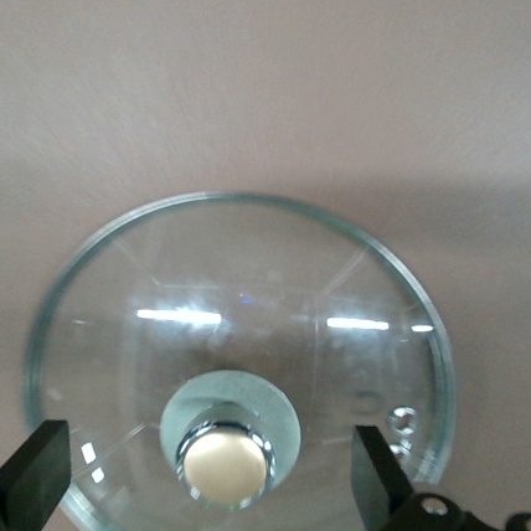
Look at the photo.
In the gripper's own frame, what is the left/right and up/down move toward the lid at pixel [240, 278], in millimeters? Format: JSON Use signs: + is right and down.
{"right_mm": 9, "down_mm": -49}
Tell me how far into the scene the lid at pixel [240, 278] sits, measured from the camera. (in millimeters) Format: JSON
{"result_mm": 259}
